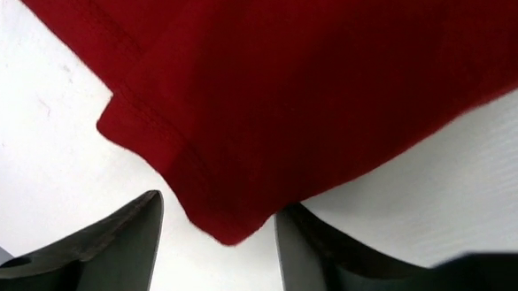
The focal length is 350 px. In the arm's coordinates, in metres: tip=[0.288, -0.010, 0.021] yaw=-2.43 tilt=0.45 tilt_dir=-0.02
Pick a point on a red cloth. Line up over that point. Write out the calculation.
Red cloth: pixel (273, 69)
Spot straight below the gripper: (218, 198)
Error right in the picture ≈ 0.020 m
Error up in the picture ≈ 0.058 m
Picture right, in the arm's axes = (cos(yaw), sin(yaw)) = (cos(-2.43), sin(-2.43)) = (-0.757, -0.653)
Picture up, in the arm's axes = (-sin(yaw), cos(yaw)) = (0.653, -0.757)
Move = error right * picture right + error up * picture up = 0.020 * (-0.757, -0.653) + 0.058 * (0.653, -0.757) = (0.023, -0.057) m
Target = tip + move = (0.288, -0.010) + (0.023, -0.057) = (0.311, -0.067) m
Length of the move = sqrt(0.023^2 + (-0.057)^2) = 0.061 m
Lined up before the move (within 0.02 m)? 0.061 >= 0.02, so no
